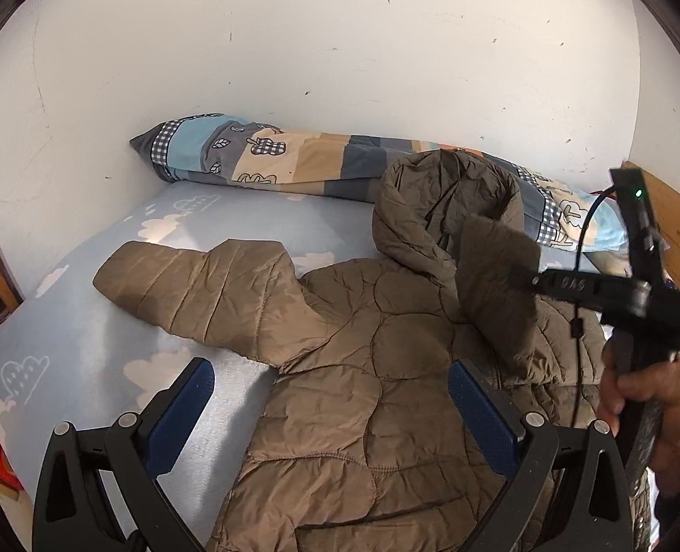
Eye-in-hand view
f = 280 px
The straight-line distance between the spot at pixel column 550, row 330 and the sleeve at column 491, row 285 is 125 millimeters.
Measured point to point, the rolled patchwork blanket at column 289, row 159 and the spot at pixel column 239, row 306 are 498 millimeters apart.
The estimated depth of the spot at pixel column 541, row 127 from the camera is 813 millimeters.
